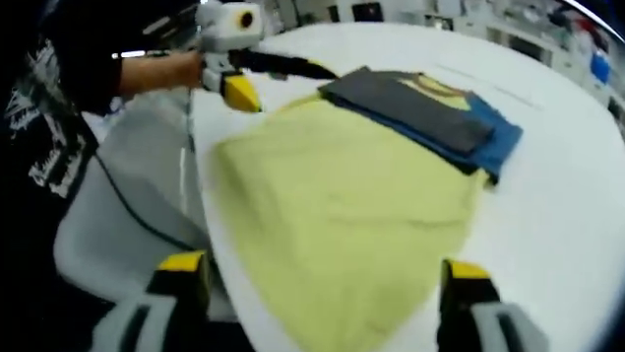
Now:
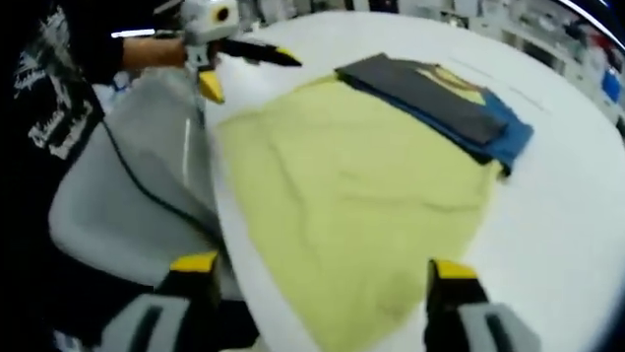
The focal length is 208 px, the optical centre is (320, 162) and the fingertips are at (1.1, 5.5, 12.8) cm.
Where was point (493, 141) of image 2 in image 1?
[478, 148]
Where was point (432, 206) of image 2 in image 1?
[417, 223]
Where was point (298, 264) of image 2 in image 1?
[287, 285]
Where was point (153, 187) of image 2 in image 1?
[147, 217]
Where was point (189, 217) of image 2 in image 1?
[183, 245]
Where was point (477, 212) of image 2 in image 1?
[463, 225]
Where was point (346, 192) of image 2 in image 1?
[332, 215]
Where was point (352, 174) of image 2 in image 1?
[337, 195]
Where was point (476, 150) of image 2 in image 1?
[461, 160]
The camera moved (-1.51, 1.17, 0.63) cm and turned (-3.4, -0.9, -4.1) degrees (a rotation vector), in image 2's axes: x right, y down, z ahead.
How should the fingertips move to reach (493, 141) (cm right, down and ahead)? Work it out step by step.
Same point in image 1: (478, 148)
Lens distortion: too large to triangulate
Depth by eye ≈ 19.2 cm
Right of the camera ≈ 21.8 cm
Down from the camera ≈ -2.7 cm
From the fingertips = (right, down, depth) - fingertips = (21.8, -2.7, 19.2) - (1.1, 5.5, 12.8) = (20.7, -8.2, 6.4) cm
Between the fingers? no
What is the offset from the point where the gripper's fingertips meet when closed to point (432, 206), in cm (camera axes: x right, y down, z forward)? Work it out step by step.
Same point in image 1: (417, 223)
Lens distortion: too large to triangulate
Depth by eye ≈ 16.5 cm
Right of the camera ≈ 10.2 cm
Down from the camera ≈ 4.0 cm
From the fingertips = (right, down, depth) - fingertips = (10.2, 4.0, 16.5) - (1.1, 5.5, 12.8) = (9.1, -1.5, 3.7) cm
Between the fingers? no
